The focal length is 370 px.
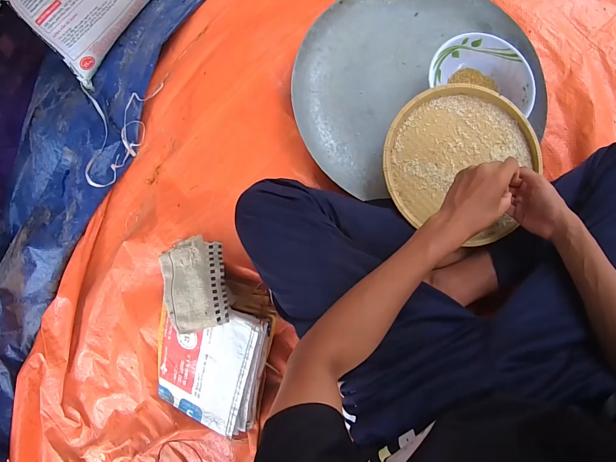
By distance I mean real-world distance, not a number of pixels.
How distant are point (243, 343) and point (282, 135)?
40.5 cm

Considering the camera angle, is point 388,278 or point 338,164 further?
point 338,164

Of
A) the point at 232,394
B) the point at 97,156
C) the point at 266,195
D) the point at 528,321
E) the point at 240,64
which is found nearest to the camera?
the point at 528,321

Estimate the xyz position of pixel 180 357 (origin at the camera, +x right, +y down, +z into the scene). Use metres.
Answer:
(-0.261, 0.261, 0.681)

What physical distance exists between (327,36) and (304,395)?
643 mm

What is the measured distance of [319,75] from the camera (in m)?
0.672

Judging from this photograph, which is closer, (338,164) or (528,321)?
(528,321)

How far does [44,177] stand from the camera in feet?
2.827

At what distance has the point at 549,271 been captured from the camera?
1.431 feet

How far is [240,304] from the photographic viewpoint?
69.1 centimetres

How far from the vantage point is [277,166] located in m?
0.710

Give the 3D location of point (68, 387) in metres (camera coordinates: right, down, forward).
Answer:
(-0.694, 0.460, 0.816)

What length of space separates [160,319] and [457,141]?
0.686 m

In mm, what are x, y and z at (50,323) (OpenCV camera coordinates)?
(-718, 266, 806)

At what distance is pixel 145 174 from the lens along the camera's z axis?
2.732ft

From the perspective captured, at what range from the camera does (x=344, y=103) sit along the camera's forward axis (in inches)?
26.98

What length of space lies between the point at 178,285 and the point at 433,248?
0.492m

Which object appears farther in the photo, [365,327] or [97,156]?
[97,156]

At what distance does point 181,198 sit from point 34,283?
1.779ft

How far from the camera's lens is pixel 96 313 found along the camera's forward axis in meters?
0.787

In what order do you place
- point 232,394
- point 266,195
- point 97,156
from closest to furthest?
point 266,195, point 232,394, point 97,156

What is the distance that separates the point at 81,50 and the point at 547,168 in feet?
3.834

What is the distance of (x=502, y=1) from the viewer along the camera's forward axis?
57.8 centimetres
